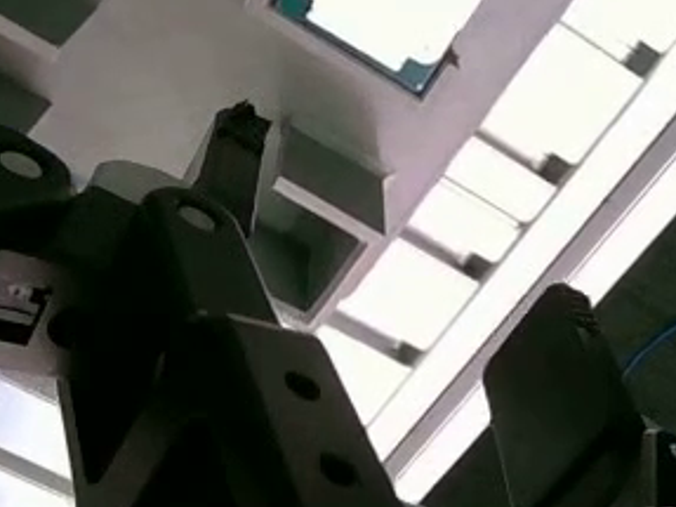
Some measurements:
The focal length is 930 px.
- depth separation pixel 552,312 to pixel 29,439: 19 centimeters
- pixel 646,392 distance to camera: 132 centimeters
- estimated depth of pixel 109,83: 27 centimeters
- estimated depth of pixel 76,62: 26 centimeters
- pixel 170,3 observed depth: 26 centimeters
- pixel 269,24 camera depth: 26 centimeters
- pixel 109,83–pixel 170,3 distance: 3 centimeters
- range pixel 29,439 to pixel 646,392: 113 centimeters
